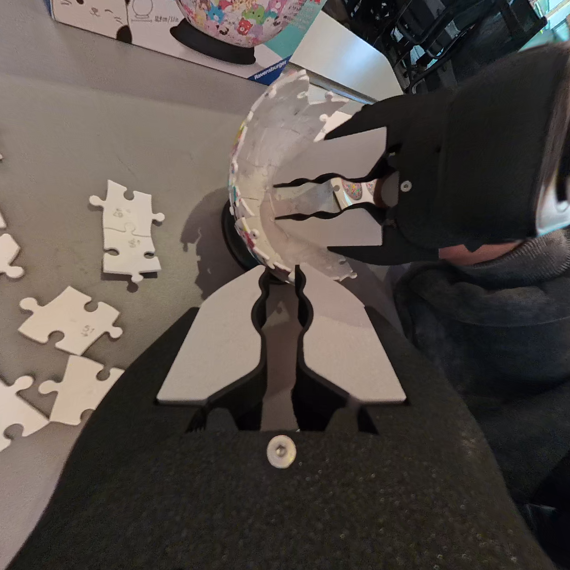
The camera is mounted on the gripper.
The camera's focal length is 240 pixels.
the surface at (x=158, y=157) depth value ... 0.17 m
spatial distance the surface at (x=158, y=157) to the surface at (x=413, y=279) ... 0.29 m
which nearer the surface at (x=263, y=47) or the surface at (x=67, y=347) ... the surface at (x=67, y=347)
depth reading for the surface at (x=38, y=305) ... 0.11 m
